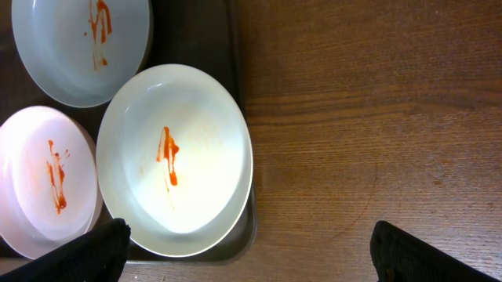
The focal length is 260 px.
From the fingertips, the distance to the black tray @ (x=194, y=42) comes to 24 cm.
